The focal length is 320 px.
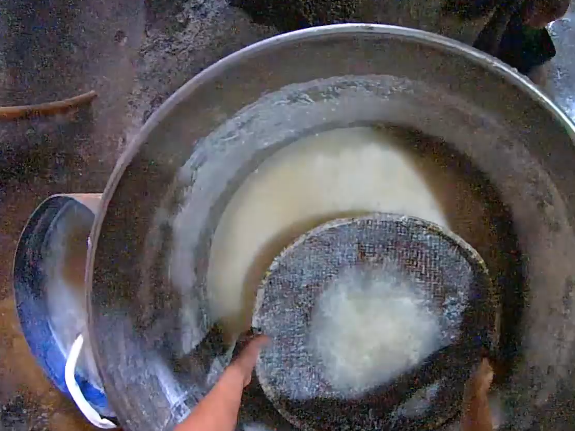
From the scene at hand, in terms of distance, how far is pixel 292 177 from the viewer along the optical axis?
2.394ft

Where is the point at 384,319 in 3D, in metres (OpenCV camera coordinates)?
(0.217, 0.233, 0.675)

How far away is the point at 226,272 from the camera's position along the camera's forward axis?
79.2 centimetres

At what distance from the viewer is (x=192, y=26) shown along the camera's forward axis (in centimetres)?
114.4

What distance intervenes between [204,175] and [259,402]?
19.71 inches

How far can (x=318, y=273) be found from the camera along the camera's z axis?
68.9 centimetres

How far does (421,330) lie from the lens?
651 mm

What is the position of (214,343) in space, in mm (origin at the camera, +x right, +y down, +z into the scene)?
(-181, 305, 717)

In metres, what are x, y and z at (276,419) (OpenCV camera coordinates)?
(-0.035, 0.459, 0.622)

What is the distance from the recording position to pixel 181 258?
0.62m

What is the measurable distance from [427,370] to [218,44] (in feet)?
4.33

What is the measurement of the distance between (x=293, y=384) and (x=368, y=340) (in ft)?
0.69

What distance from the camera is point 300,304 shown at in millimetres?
697

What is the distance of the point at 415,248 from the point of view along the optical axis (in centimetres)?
63.1

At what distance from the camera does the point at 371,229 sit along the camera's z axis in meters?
0.64
